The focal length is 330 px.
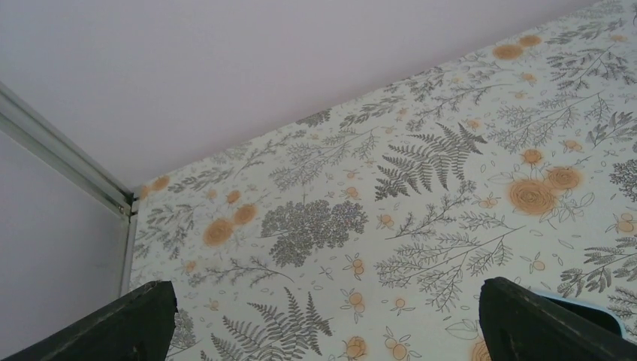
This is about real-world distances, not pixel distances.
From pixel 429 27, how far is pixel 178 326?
1.671 feet

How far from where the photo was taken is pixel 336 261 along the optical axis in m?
0.352

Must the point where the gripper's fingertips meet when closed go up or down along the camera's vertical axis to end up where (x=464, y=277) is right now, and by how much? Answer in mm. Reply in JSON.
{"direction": "down", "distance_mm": 59}

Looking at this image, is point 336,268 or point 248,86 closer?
point 336,268

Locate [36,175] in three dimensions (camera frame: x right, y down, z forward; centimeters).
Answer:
(-35.5, -0.5, 40.3)

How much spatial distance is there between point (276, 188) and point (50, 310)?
283mm

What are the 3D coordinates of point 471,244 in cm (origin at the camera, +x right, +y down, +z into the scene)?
(15.2, 6.5, 32.5)

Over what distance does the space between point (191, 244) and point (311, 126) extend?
0.780 ft

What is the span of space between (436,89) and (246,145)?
0.299 metres

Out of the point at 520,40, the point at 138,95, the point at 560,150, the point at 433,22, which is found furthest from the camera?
the point at 520,40

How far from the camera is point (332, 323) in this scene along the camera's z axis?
1.027 ft

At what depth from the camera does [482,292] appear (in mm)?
93

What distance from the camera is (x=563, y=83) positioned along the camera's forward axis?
0.423m

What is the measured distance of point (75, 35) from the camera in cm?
36.4

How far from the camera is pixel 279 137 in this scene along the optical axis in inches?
19.75

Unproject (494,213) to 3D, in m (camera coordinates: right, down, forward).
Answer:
(0.183, 0.036, 0.339)

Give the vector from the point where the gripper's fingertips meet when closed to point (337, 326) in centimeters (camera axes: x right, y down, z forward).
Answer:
(1.5, 10.5, 21.5)

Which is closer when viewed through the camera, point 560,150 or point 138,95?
point 560,150

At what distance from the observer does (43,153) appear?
421mm

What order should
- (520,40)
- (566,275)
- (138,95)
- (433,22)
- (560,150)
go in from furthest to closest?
(520,40)
(433,22)
(138,95)
(560,150)
(566,275)

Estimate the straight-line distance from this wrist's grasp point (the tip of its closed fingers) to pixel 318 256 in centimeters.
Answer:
27.0

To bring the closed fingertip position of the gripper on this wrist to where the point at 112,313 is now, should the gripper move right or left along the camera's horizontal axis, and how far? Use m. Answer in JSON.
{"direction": "left", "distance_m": 0.047}

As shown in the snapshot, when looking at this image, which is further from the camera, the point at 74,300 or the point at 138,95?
the point at 138,95

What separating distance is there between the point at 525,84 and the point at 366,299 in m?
0.362

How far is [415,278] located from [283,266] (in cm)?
14.2

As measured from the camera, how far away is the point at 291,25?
419 mm

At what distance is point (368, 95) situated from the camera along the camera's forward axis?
20.02 inches
